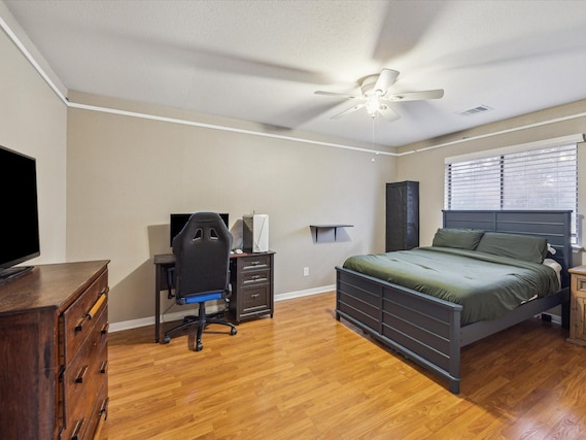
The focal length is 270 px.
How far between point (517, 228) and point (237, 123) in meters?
3.88

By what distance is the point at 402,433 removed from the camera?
162 cm

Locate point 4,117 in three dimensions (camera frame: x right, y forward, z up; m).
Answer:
(-1.79, 1.74, 0.63)

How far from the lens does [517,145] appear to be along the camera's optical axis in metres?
3.49

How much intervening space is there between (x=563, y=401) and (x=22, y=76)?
172 inches

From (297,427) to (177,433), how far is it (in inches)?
28.1

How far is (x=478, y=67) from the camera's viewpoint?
2283 millimetres

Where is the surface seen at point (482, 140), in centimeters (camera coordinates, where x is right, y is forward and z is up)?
(273, 388, 114)

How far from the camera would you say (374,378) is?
2.16 metres

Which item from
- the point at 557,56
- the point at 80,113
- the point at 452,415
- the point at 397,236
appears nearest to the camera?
the point at 452,415

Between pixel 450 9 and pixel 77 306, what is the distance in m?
2.50

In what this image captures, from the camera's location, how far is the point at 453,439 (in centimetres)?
156

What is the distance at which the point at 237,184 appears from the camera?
367 centimetres

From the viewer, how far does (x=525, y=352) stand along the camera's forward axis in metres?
2.50

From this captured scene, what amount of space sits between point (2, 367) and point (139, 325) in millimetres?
2500

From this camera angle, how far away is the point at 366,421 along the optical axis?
1.72m

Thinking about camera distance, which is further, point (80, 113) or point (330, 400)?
point (80, 113)

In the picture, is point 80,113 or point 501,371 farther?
point 80,113

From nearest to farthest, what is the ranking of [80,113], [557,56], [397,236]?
[557,56]
[80,113]
[397,236]

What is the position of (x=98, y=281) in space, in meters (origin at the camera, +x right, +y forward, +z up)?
(-1.05, 1.50, -0.33)

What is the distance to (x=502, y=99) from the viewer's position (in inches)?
116

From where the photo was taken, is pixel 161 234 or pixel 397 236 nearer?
pixel 161 234

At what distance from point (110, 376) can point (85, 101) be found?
8.65 feet
